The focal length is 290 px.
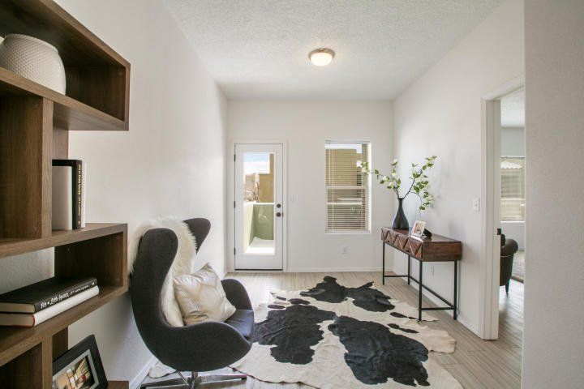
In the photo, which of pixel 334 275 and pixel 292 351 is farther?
pixel 334 275

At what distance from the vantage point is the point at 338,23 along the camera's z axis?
96.8 inches

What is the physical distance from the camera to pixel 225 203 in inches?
173

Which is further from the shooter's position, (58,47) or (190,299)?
(190,299)

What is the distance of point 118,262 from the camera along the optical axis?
3.57 ft

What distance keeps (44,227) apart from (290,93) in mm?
3850

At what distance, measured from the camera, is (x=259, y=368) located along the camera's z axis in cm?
206

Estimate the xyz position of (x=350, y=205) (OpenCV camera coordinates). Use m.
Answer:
(0.95, 0.18, 4.67)

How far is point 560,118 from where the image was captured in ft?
3.97

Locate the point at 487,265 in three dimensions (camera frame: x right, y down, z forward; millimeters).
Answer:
(1665, 606, 2471)

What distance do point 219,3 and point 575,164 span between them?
2.39m

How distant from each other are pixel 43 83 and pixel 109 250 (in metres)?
0.59

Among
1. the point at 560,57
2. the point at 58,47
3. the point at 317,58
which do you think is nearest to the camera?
the point at 58,47

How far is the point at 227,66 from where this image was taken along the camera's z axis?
10.9ft

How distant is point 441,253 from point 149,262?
8.26 ft

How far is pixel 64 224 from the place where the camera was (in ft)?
2.94

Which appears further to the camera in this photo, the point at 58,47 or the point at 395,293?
the point at 395,293

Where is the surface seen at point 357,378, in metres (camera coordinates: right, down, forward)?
(0.44, 1.23, 1.94)

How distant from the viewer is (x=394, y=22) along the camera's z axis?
2438mm

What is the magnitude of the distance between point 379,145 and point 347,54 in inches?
73.2

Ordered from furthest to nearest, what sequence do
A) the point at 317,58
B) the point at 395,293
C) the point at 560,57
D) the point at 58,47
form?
the point at 395,293, the point at 317,58, the point at 560,57, the point at 58,47

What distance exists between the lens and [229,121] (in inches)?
178

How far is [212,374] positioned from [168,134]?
179cm
